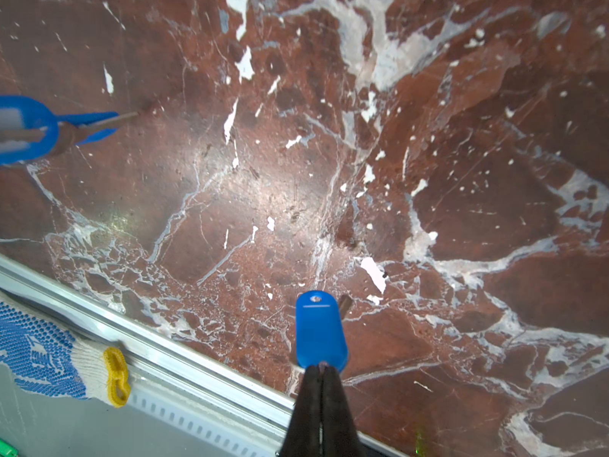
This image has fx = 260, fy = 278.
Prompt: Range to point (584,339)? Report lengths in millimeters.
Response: about 152 millimeters

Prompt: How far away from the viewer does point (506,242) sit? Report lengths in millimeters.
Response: about 139 millimeters

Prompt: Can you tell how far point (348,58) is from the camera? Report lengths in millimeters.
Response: about 122 millimeters

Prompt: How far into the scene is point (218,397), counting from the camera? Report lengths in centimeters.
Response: about 26.2 centimeters

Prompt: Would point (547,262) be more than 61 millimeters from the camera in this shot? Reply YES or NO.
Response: YES

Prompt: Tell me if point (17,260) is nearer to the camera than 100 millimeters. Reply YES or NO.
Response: NO

